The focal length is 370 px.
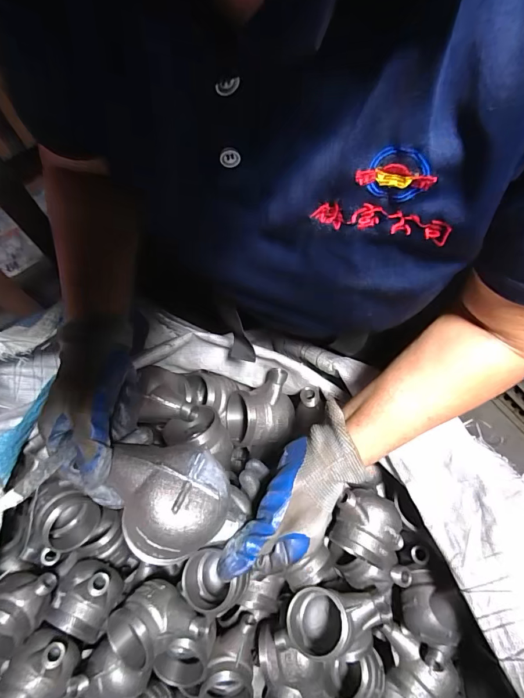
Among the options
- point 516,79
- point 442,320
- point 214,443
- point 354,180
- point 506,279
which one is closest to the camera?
point 516,79

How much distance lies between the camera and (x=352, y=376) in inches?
18.95

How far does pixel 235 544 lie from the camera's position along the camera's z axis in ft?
0.96

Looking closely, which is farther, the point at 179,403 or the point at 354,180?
the point at 179,403

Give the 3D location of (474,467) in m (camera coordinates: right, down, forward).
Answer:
(0.239, 0.133, 0.421)

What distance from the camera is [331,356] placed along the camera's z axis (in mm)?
490

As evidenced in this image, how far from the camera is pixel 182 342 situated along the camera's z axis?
1.745 ft

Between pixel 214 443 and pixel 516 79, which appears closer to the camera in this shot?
pixel 516 79

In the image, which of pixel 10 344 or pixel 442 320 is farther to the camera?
pixel 10 344

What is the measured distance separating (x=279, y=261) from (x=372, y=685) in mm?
633

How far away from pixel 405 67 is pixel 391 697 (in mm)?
817

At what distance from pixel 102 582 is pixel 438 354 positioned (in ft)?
1.64

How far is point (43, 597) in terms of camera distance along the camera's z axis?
53.5 cm

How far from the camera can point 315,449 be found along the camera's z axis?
30.7 cm

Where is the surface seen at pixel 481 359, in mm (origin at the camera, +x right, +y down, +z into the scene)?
(168, 8, 288)

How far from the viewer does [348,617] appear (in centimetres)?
48.8

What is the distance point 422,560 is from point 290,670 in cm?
23.5

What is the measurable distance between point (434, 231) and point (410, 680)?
2.084 ft

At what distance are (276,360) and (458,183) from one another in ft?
1.22

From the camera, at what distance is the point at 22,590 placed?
517 millimetres

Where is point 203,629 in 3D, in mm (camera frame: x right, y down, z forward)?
(-74, 353, 471)

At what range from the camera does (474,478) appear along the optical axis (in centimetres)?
41.7

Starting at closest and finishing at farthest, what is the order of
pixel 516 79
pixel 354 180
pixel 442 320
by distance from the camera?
pixel 516 79
pixel 354 180
pixel 442 320
